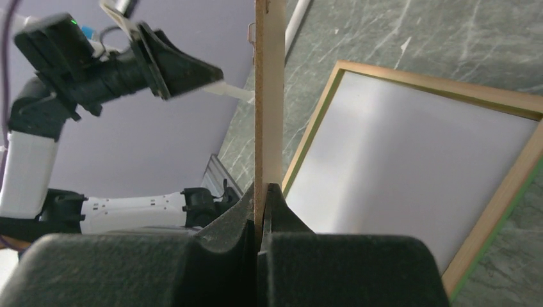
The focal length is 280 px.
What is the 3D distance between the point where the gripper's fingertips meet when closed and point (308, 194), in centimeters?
38.9

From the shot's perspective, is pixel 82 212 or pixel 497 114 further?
pixel 82 212

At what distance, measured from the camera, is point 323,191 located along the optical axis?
0.498m

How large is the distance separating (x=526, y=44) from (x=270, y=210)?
14.53 inches

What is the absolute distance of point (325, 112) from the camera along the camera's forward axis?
1.752 feet

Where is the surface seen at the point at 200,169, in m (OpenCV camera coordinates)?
(-0.258, 0.058, 0.945)

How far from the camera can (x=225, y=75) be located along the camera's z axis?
2.792 ft

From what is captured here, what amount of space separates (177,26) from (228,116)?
0.299m

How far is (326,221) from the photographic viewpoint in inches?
18.85

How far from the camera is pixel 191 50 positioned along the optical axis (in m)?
0.780

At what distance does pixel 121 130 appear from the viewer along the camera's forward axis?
30.81 inches

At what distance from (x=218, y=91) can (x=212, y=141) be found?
30.7 centimetres

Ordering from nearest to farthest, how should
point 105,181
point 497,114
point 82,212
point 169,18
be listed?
point 497,114 < point 82,212 < point 169,18 < point 105,181

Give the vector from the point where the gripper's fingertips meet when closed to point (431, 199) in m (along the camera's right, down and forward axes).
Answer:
(0.200, 0.041, 0.198)

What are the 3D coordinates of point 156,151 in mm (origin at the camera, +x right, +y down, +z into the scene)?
(-369, -1, 853)

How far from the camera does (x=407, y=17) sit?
1.423 feet

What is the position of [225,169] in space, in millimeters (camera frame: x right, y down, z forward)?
(-154, 53, 843)

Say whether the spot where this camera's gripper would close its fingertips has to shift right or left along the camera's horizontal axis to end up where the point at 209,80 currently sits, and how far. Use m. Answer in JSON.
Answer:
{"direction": "left", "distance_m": 0.089}

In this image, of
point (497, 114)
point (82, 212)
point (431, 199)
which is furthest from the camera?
point (82, 212)

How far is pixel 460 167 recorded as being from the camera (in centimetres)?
32.8

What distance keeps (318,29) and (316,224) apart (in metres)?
0.419

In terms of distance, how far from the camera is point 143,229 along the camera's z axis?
22.60 inches

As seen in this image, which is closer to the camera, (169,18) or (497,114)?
(497,114)

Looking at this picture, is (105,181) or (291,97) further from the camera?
(105,181)

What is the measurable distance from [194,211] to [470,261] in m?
0.495

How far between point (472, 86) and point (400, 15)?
7.33 inches

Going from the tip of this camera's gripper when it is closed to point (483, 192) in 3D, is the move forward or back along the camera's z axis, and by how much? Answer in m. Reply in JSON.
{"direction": "forward", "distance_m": 0.155}
